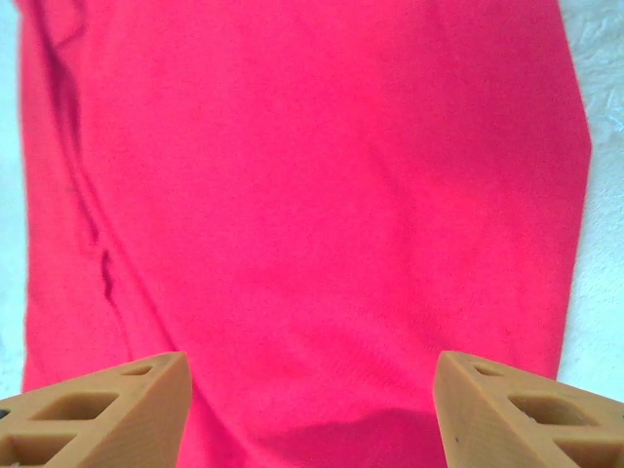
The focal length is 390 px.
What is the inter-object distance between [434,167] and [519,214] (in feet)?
0.141

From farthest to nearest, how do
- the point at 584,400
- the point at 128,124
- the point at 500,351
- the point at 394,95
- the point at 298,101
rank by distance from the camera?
the point at 128,124, the point at 298,101, the point at 394,95, the point at 500,351, the point at 584,400

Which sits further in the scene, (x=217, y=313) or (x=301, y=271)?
(x=217, y=313)

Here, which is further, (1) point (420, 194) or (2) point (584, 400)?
(1) point (420, 194)

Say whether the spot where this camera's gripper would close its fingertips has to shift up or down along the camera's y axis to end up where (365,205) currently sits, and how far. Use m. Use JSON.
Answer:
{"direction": "up", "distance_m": 0.047}

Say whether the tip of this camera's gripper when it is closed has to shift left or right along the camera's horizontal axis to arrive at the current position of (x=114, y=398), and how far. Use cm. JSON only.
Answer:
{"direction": "left", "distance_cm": 3.7}

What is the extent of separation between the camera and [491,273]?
0.560ft

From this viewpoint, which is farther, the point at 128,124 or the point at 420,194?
the point at 128,124

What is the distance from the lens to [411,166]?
18.8 centimetres

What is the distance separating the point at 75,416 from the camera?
73mm

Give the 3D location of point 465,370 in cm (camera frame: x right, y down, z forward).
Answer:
(3.2, 2.9, 7.9)

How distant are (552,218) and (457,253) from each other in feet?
0.133

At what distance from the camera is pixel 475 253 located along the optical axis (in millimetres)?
174

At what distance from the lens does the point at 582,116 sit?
0.514 ft

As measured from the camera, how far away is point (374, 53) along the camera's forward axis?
197 mm

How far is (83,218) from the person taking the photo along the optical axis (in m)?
0.292

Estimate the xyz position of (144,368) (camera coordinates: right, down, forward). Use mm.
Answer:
(-35, 29, 82)

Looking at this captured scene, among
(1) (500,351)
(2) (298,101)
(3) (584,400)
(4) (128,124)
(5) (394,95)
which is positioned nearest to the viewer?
(3) (584,400)

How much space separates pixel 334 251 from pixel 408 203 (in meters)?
0.045

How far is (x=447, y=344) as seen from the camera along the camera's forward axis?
0.178 m

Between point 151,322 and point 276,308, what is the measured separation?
9.3 centimetres

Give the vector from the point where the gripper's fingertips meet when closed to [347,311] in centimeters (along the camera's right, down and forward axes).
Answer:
(1.9, 0.8, 10.6)

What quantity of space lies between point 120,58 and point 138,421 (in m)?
0.287

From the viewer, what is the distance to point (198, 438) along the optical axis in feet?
0.757

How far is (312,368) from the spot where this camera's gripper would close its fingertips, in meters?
0.119

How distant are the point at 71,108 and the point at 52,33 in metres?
0.078

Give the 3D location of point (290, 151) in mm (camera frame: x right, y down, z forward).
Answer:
(-11, -45, 218)
